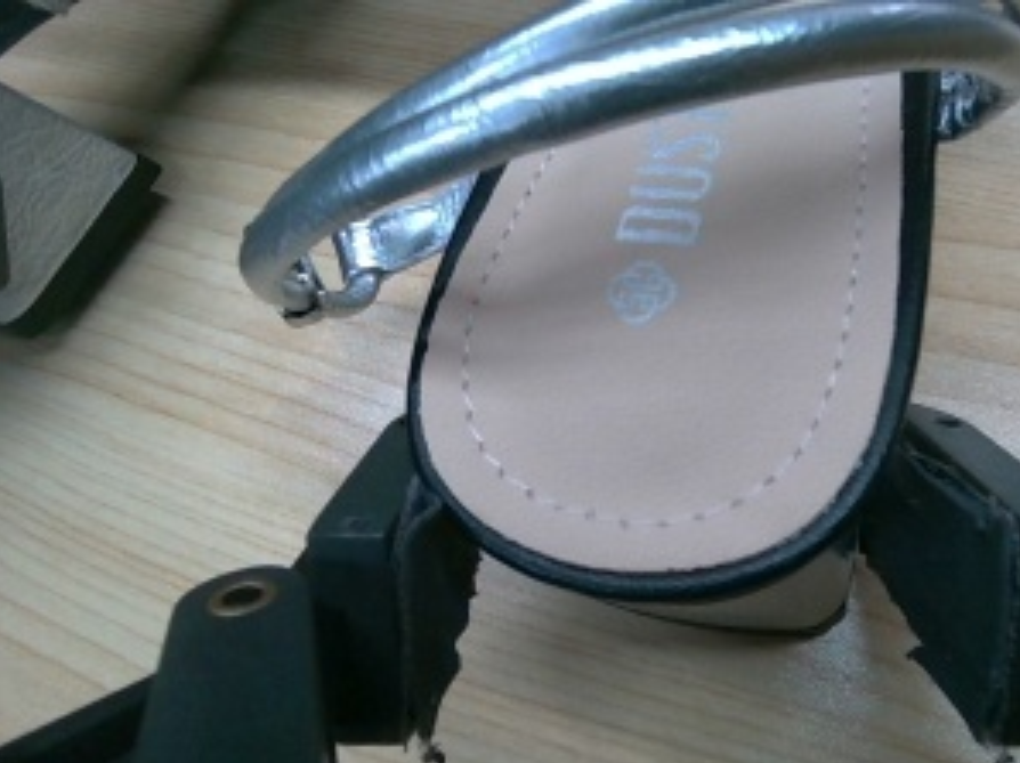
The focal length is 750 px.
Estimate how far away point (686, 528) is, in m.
0.066
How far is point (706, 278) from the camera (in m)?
0.076
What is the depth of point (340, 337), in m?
0.152
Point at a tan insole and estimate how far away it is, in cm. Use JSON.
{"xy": [655, 360], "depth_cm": 7.4}
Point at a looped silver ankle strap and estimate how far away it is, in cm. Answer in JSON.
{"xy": [617, 59], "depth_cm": 5.2}
